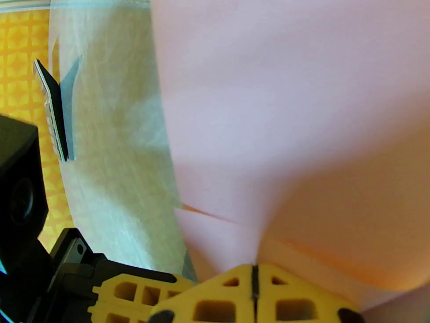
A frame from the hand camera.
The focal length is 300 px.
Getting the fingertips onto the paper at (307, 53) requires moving 1 cm to the right, 7 cm up and 1 cm forward.
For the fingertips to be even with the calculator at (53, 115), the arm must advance 29 cm.
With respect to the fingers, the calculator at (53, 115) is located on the left.
